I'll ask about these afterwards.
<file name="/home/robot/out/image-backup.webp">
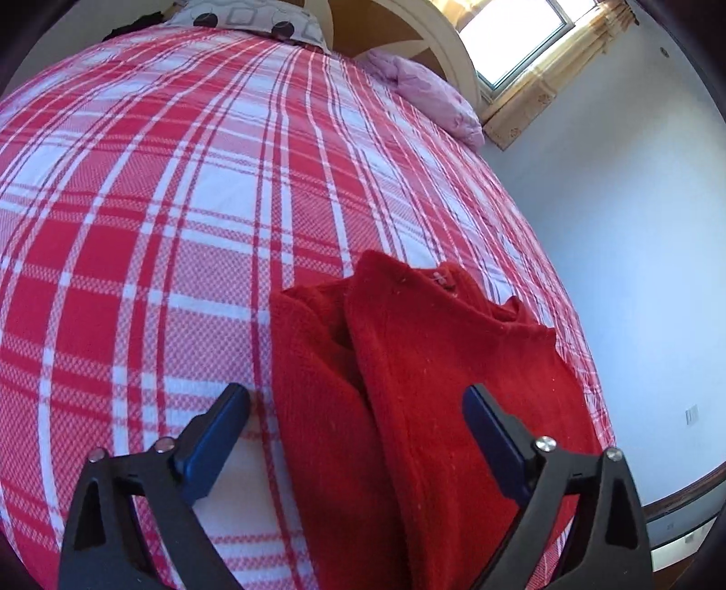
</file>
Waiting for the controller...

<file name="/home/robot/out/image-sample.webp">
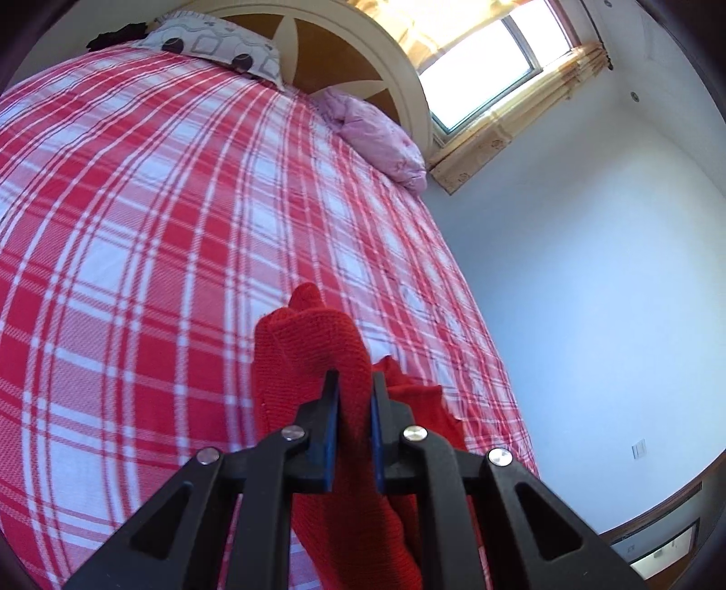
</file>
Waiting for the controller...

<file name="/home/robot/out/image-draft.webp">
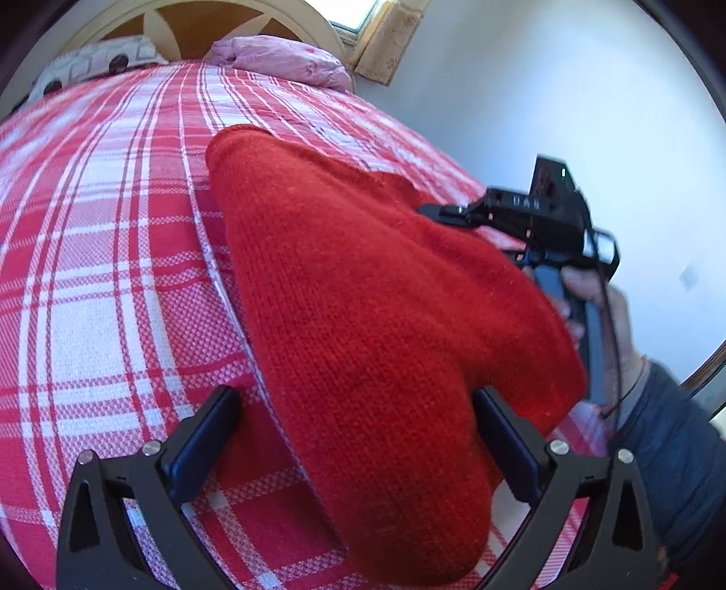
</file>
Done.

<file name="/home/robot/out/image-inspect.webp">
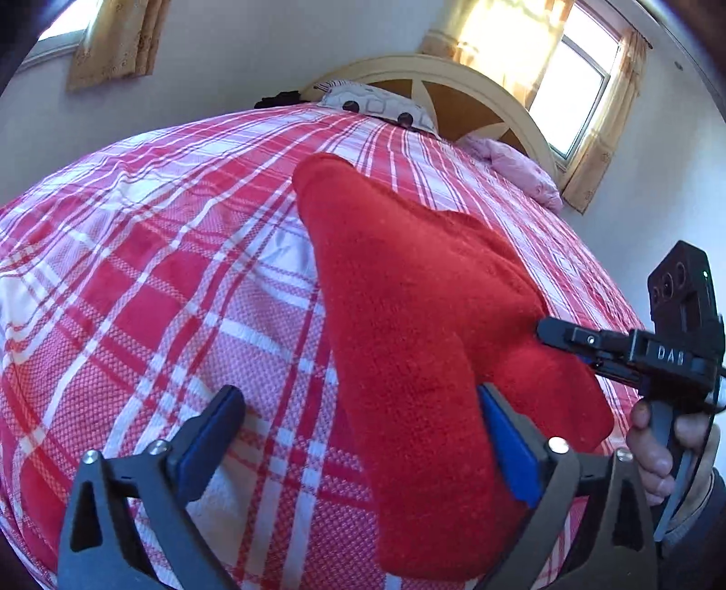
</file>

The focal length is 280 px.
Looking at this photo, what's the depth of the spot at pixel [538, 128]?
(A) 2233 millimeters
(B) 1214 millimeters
(B) 1214 millimeters
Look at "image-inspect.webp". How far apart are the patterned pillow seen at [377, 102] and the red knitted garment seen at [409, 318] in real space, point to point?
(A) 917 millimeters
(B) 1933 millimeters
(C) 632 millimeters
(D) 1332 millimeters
(D) 1332 millimeters
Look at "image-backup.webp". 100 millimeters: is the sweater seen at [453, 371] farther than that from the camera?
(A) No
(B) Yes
(B) Yes
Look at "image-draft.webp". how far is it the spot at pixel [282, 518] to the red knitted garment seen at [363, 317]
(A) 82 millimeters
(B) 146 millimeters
(A) 82 millimeters
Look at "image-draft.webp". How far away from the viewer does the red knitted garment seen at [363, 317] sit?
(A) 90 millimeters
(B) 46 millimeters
(A) 90 millimeters
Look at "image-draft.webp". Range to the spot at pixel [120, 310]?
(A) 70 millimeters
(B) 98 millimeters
(B) 98 millimeters
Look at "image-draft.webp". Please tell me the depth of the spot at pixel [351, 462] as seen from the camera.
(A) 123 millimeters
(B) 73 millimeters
(B) 73 millimeters
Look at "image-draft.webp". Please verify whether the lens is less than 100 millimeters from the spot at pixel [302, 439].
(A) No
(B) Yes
(B) Yes
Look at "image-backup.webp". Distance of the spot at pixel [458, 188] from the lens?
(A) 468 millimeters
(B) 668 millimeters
(A) 468 millimeters
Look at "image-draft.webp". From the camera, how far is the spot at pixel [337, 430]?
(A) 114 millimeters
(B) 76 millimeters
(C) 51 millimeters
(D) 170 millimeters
(B) 76 millimeters
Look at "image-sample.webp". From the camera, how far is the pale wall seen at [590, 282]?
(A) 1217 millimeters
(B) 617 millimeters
(A) 1217 millimeters
